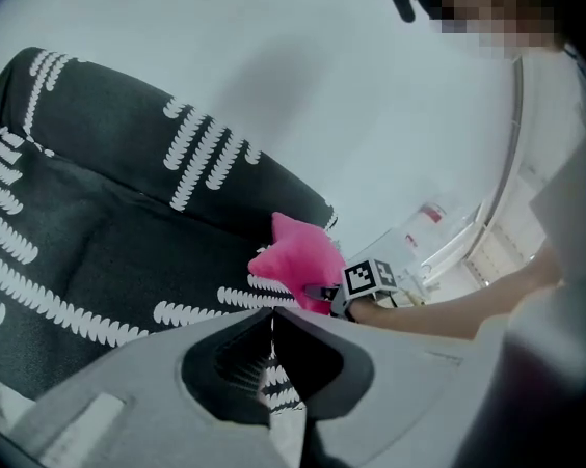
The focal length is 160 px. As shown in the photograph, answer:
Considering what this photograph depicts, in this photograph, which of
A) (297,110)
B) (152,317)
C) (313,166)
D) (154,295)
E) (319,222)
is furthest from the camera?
(319,222)

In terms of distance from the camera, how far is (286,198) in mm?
580

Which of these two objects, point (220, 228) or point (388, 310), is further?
point (220, 228)

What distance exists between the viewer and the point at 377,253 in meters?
1.140

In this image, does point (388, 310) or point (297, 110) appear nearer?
point (388, 310)

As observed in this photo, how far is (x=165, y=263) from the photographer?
30.3cm

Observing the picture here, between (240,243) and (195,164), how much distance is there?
0.300 m

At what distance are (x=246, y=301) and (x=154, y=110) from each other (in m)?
0.586

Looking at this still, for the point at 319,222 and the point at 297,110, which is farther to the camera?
the point at 319,222

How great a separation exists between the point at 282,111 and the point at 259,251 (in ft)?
1.634

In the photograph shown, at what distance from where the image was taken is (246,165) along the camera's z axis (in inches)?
17.93

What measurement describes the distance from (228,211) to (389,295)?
501mm

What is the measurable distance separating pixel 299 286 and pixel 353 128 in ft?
2.012

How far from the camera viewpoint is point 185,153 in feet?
1.165

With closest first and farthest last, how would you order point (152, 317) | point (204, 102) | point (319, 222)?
point (152, 317)
point (204, 102)
point (319, 222)

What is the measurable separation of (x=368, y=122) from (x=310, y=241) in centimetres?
55.6

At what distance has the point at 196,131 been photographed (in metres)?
0.343

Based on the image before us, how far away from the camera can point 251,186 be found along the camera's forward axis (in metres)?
0.497

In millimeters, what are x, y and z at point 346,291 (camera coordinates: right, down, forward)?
(101, 106, 282)

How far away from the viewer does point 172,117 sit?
294mm

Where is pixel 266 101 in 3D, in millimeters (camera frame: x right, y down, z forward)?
(-73, -412, 395)

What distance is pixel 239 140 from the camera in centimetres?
42.6

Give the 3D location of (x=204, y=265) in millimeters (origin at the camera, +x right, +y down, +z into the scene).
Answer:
(-236, 85, 380)
